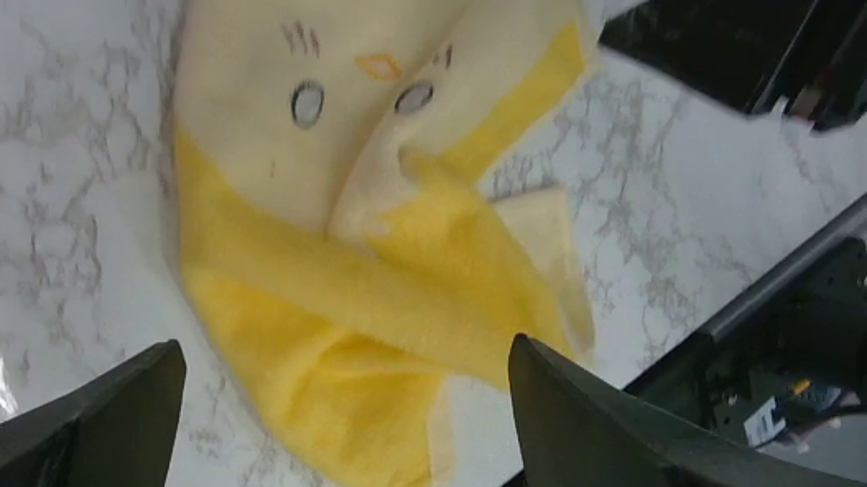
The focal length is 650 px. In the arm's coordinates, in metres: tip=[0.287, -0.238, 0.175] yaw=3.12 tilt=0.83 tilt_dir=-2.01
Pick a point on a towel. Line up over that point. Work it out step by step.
Towel: at (385, 27)
Where the gripper would land: (210, 273)
Gap right in the image ≈ 0.095 m
Gap up in the image ≈ 0.115 m
Image right, in the arm's axes = (cos(yaw), sin(yaw)) = (cos(3.12), sin(3.12)) = (-1.000, 0.022)
Image up, in the arm's axes = (-sin(yaw), cos(yaw)) = (-0.022, -1.000)
Move = gap right · image right + gap up · image up = 0.095 · (-1.000, 0.022) + 0.115 · (-0.022, -1.000) = (-0.098, -0.113) m
Target = tip + move = (0.287, -0.238) + (-0.098, -0.113) = (0.189, -0.351) m
Distance to move = √((-0.098)² + (-0.113)²) = 0.150 m
Lined up before moving (within 0.02 m)? 0.150 ≥ 0.02, so no
